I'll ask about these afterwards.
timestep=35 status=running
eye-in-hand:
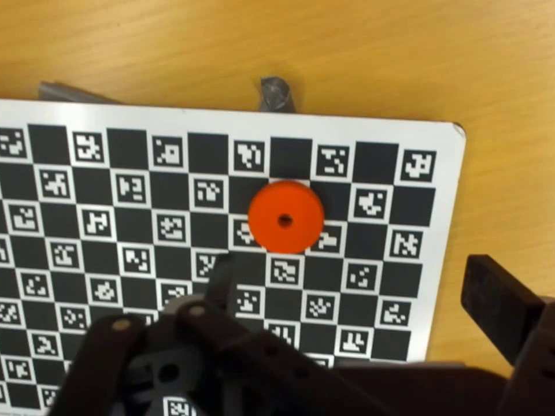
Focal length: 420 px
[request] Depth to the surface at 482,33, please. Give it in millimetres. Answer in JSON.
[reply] {"estimate_mm": 201}
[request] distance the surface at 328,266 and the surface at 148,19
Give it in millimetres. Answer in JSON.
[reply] {"estimate_mm": 153}
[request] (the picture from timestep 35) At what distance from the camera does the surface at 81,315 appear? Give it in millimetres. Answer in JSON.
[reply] {"estimate_mm": 241}
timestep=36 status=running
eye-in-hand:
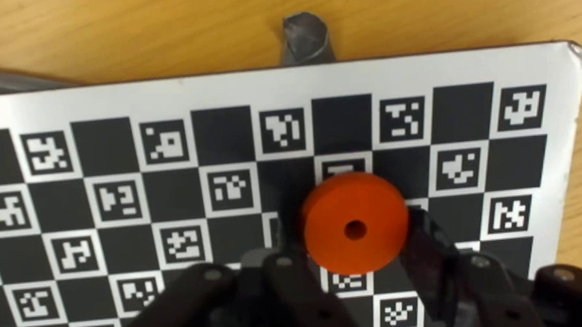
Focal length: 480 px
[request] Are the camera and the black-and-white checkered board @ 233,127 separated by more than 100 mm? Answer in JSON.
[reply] {"estimate": true}
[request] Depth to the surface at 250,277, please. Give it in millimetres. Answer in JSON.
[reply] {"estimate_mm": 126}
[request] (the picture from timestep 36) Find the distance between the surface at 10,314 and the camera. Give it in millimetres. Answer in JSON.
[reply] {"estimate_mm": 178}
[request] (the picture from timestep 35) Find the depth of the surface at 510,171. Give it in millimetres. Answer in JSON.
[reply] {"estimate_mm": 217}
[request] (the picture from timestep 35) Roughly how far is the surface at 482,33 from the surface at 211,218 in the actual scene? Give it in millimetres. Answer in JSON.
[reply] {"estimate_mm": 157}
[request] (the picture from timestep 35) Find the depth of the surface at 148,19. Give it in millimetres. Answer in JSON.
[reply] {"estimate_mm": 209}
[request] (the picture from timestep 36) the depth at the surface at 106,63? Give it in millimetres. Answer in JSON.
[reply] {"estimate_mm": 169}
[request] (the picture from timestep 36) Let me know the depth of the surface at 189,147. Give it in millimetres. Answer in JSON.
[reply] {"estimate_mm": 160}
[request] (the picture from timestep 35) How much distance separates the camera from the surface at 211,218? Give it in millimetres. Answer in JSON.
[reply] {"estimate_mm": 216}
